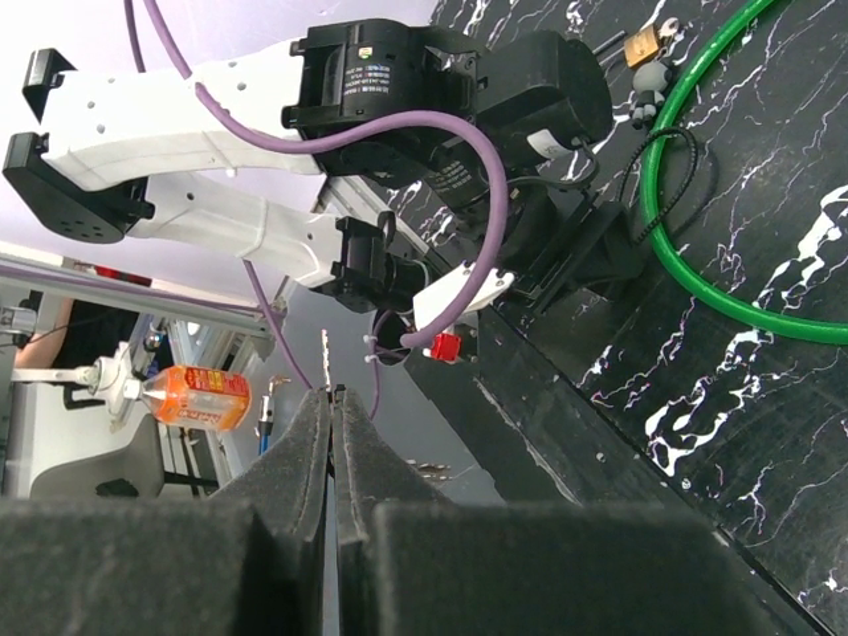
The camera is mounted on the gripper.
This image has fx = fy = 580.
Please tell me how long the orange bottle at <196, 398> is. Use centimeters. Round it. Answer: 18 centimeters
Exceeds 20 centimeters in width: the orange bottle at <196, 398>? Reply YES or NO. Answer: NO
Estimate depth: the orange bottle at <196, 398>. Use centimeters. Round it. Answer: 92 centimeters
